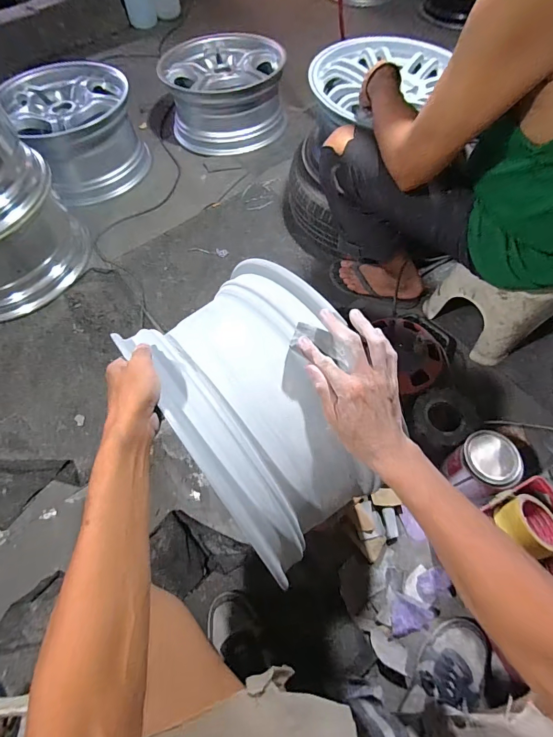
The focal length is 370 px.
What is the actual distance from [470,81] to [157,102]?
1.472 m

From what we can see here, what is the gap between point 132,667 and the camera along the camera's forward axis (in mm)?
287

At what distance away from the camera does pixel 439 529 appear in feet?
1.161

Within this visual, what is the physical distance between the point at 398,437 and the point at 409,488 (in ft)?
0.177

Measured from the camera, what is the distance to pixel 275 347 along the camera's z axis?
0.454m

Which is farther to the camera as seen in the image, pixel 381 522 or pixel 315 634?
pixel 381 522

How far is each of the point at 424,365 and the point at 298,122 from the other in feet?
3.734

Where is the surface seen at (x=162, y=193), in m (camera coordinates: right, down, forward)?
(-0.382, -0.588, 1.240)

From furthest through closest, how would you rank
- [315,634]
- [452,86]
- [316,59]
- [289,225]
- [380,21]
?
[380,21], [289,225], [316,59], [315,634], [452,86]

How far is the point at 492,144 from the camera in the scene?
1.926 feet

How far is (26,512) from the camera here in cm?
78.1

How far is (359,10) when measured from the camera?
76.85 inches

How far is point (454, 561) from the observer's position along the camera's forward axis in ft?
1.130

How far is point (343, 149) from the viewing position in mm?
666

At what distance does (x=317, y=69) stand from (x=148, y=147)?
0.759 metres

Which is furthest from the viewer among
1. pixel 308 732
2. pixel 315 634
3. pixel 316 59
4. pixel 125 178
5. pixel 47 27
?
pixel 47 27

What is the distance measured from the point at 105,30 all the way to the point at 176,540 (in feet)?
7.540

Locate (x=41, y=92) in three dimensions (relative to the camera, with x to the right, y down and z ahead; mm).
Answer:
(-764, -901, 1200)

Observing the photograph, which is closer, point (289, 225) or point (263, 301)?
point (263, 301)

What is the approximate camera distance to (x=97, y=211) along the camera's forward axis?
1.211 m

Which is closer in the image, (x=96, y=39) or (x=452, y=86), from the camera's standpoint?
(x=452, y=86)

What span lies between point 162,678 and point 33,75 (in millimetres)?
1736

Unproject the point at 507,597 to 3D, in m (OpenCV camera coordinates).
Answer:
(0.196, 0.195, 0.313)
